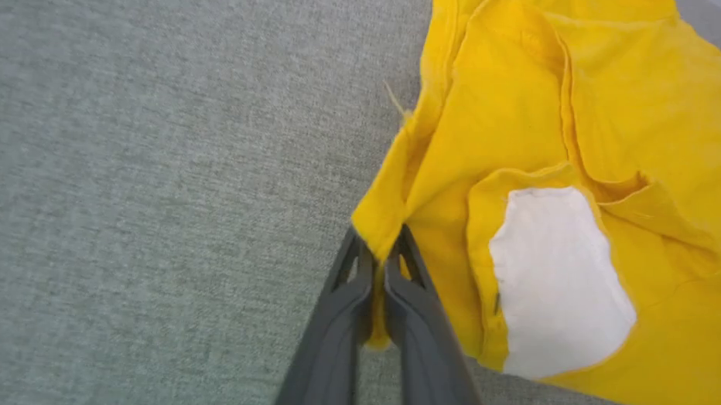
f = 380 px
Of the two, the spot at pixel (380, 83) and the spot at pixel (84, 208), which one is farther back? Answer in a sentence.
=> The spot at pixel (380, 83) is deeper.
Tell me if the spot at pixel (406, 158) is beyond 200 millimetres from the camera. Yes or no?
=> no
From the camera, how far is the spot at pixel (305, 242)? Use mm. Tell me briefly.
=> Looks like 129 millimetres.
